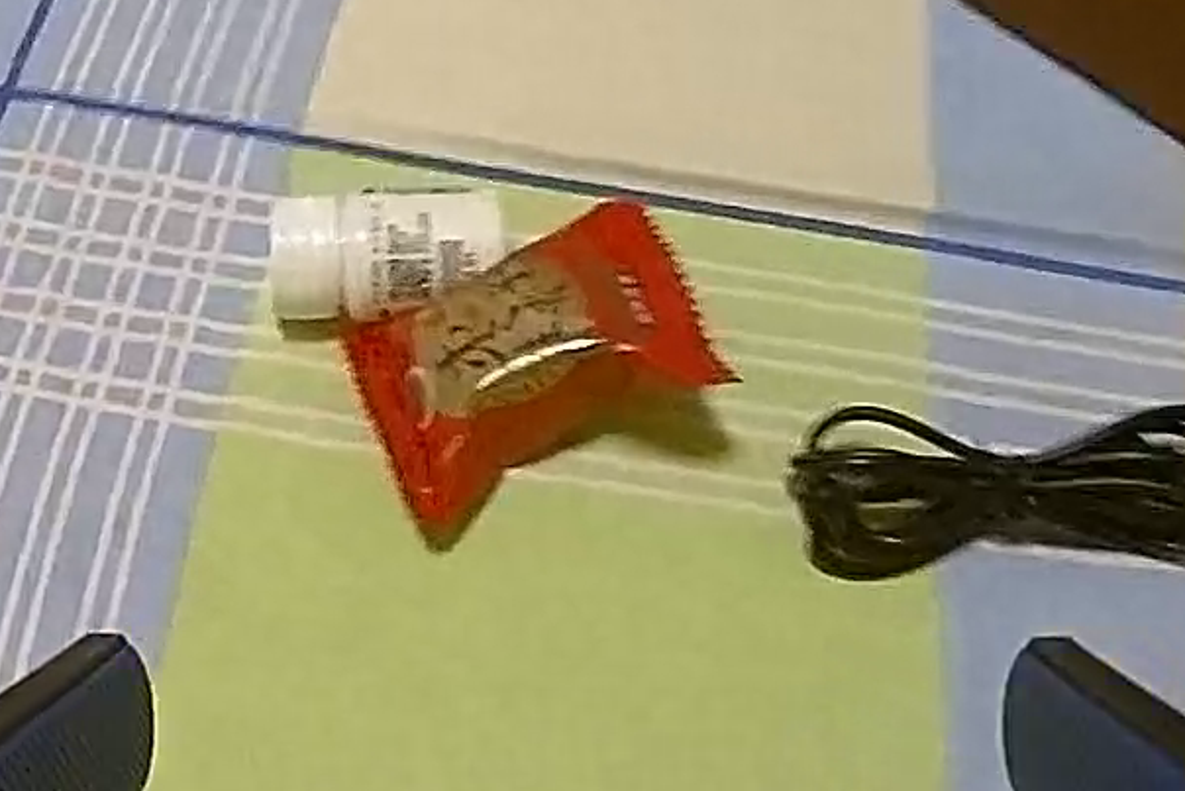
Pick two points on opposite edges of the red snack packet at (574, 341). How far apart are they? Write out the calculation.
True size ≈ 6.6 cm
Endpoints: (382, 441), (685, 284)
Size in the image = √((685 − 382)² + (441 − 284)²) = 341 px
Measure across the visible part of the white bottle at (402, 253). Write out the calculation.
True size ≈ 4.7 cm
Endpoints: (270, 259), (507, 250)
Size in the image = √((507 − 270)² + (259 − 250)²) = 237 px
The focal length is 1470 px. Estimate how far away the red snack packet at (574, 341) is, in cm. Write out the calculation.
Distance = focal length × true size ÷ size in the image = 1470 × 6.6 ÷ 341 = 28.5 cm
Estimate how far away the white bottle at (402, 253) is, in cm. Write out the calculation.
Distance = focal length × true size ÷ size in the image = 1470 × 4.7 ÷ 237 = 29.2 cm
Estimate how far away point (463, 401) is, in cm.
26.8
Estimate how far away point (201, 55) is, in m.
0.34
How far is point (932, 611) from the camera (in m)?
0.28
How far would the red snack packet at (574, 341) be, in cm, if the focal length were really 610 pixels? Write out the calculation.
Distance = focal length × true size ÷ size in the image = 610 × 6.6 ÷ 341 = 11.8 cm
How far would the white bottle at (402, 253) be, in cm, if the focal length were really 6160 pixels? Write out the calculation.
Distance = focal length × true size ÷ size in the image = 6160 × 4.7 ÷ 237 = 122.2 cm
